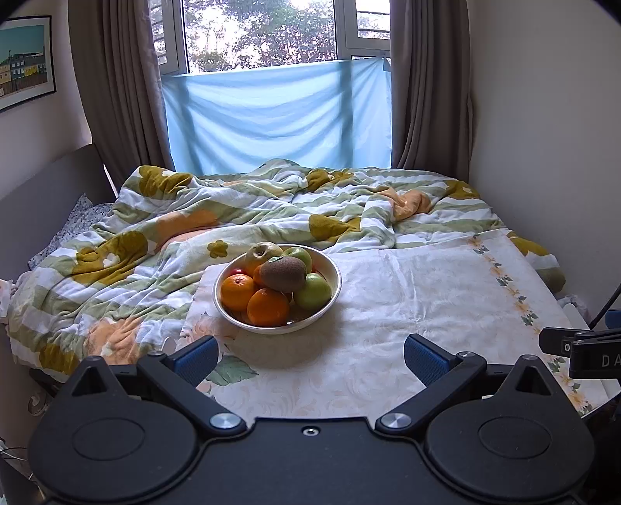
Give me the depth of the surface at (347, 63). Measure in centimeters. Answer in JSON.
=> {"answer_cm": 126.7}
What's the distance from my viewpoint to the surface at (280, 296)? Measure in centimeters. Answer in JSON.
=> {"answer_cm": 38.5}
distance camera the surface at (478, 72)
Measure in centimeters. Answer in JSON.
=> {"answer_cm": 101.4}
